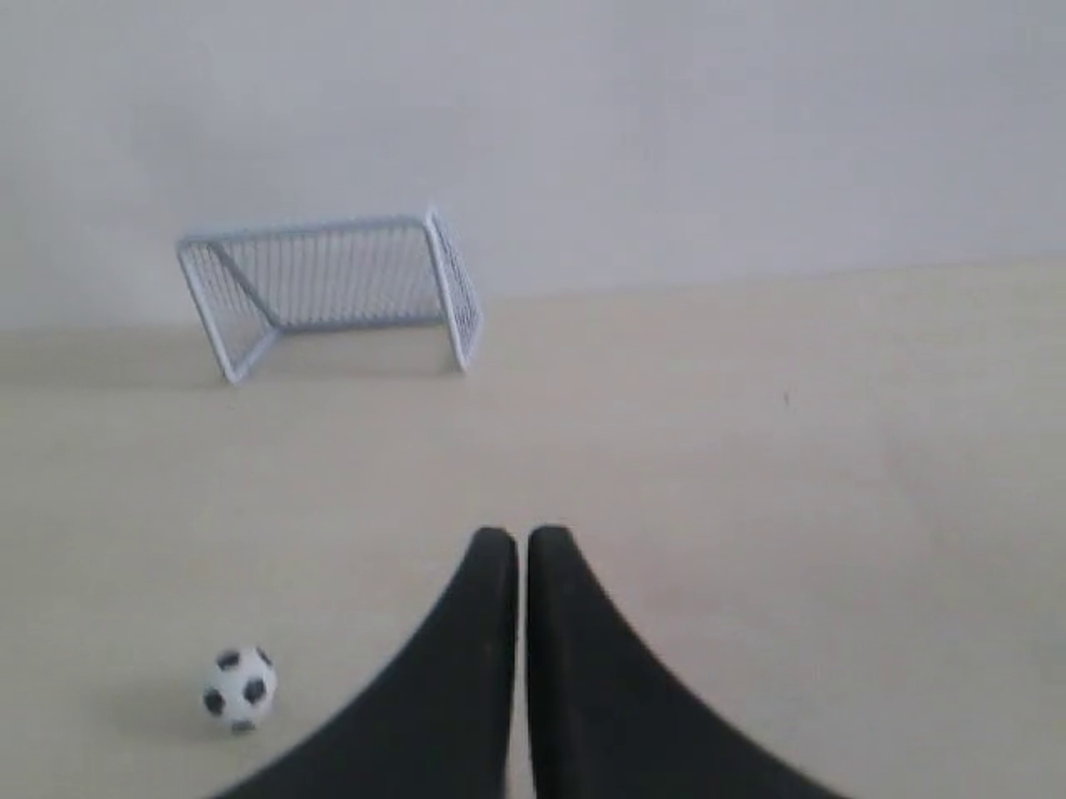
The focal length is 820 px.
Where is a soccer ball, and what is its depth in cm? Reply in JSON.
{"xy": [242, 681], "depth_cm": 37.1}
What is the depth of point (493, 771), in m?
0.062
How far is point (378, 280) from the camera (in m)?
0.726
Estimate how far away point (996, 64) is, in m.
0.593
